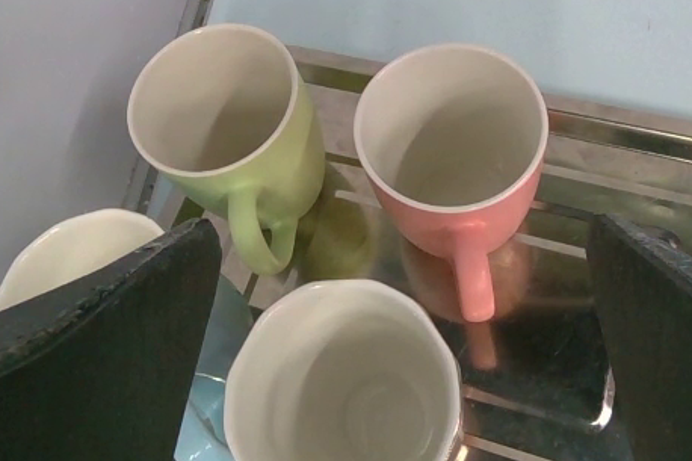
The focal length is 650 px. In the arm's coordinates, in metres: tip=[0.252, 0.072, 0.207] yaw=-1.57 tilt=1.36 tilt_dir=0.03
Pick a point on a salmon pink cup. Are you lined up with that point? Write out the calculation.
Salmon pink cup: at (452, 115)
Where the gripper would land if it went straight down: (438, 322)
Gap right in the image ≈ 0.003 m
Gap up in the image ≈ 0.121 m
Image right, in the arm's axes = (cos(yaw), sin(yaw)) = (cos(-1.57), sin(-1.57)) = (0.001, -1.000)
Image up, in the arm's axes = (-sin(yaw), cos(yaw)) = (1.000, 0.001)
Move = gap right * image right + gap up * image up = 0.003 * (0.001, -1.000) + 0.121 * (1.000, 0.001) = (0.121, -0.003) m
Target = tip + move = (0.252, 0.072) + (0.121, -0.003) = (0.373, 0.069) m
Length of the move = sqrt(0.121^2 + (-0.003)^2) = 0.121 m
Lined up (within 0.02 m)? 0.121 >= 0.02, so no
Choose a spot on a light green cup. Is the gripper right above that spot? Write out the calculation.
Light green cup: at (221, 118)
Where the gripper would land if it went straight down: (438, 322)
Gap right in the image ≈ -0.124 m
Gap up in the image ≈ 0.131 m
Image right, in the arm's axes = (cos(yaw), sin(yaw)) = (cos(-1.57), sin(-1.57)) = (0.001, -1.000)
Image up, in the arm's axes = (-sin(yaw), cos(yaw)) = (1.000, 0.001)
Move = gap right * image right + gap up * image up = -0.124 * (0.001, -1.000) + 0.131 * (1.000, 0.001) = (0.131, 0.124) m
Target = tip + move = (0.252, 0.072) + (0.131, 0.124) = (0.383, 0.196) m
Length of the move = sqrt(0.131^2 + 0.124^2) = 0.180 m
Lined up (within 0.02 m)? 0.180 >= 0.02, so no
